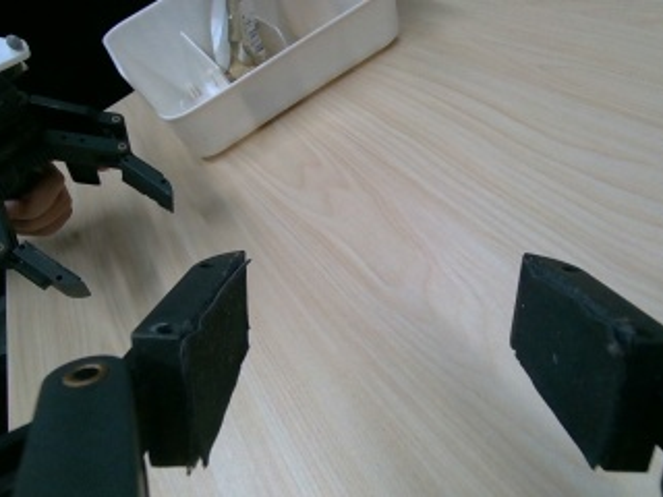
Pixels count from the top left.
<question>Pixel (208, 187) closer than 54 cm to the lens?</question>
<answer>yes</answer>
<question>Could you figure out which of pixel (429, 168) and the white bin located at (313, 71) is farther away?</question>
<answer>white bin located at (313, 71)</answer>
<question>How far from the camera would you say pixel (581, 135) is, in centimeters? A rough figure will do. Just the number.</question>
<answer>26</answer>
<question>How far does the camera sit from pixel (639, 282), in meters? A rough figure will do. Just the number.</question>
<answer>0.20</answer>
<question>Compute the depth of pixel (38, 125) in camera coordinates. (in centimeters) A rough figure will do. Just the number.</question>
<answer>28</answer>
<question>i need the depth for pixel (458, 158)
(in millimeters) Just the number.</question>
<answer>285</answer>
